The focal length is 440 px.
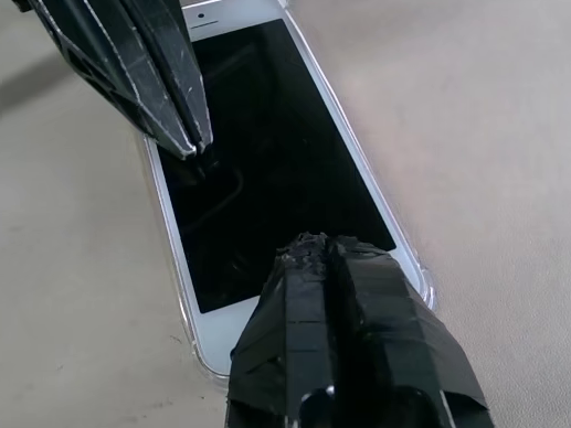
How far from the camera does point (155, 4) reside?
9.8 centimetres

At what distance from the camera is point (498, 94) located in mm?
115

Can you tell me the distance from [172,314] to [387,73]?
85 millimetres

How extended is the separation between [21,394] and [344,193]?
0.09 meters

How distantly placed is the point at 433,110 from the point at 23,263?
4.38 inches

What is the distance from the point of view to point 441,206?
0.10 meters

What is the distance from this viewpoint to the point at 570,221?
101 millimetres

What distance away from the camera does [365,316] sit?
62 millimetres

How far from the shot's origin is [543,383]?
0.09 meters

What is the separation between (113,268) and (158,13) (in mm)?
60

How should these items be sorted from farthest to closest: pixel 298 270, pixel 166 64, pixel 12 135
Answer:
pixel 12 135, pixel 166 64, pixel 298 270

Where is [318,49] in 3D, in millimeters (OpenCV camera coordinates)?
(9, -47, 125)

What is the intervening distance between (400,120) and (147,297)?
78 millimetres

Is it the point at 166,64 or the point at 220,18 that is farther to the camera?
the point at 220,18

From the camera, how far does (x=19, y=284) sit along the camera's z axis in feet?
0.34

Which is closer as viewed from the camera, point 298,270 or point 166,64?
point 298,270

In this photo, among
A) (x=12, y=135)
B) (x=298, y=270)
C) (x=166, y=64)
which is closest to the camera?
(x=298, y=270)

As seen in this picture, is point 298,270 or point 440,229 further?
point 440,229

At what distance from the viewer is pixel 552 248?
0.10 m

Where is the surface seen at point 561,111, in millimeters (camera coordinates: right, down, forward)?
(71, -26, 112)

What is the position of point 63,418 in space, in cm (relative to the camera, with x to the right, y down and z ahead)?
(-4.8, 4.4, 9.1)

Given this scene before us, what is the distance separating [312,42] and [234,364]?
9.6cm

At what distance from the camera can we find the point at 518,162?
0.11m
